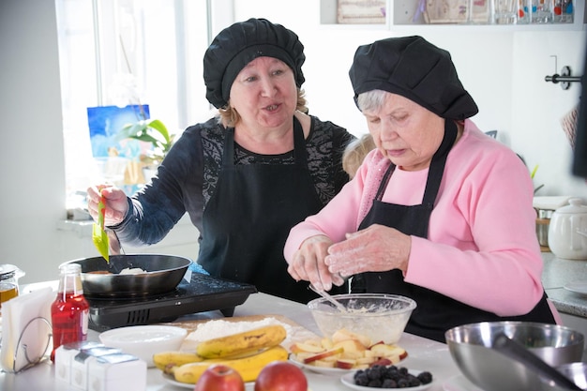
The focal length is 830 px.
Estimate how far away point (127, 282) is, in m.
2.078
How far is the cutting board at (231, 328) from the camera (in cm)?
205.9
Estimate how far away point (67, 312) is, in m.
1.808
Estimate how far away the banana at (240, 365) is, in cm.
158.9
